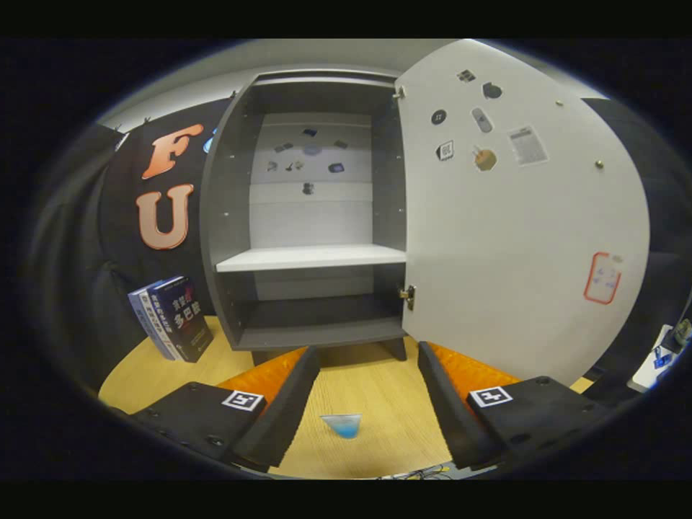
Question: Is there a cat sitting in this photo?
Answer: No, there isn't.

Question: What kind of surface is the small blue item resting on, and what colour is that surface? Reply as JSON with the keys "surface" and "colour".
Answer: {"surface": "wooden tabletop", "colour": "light brown"}

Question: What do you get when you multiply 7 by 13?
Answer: Multiplying 7 by 13 gives 91.

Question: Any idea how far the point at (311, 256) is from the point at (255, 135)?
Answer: My estimate is 489 mm.

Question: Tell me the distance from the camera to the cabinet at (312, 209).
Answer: It's roughly 701 mm from the lens.

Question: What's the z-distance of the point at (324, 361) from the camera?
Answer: 518 mm from the camera.

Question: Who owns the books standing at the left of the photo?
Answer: The photo can't show who owns the books, so I can't tell.

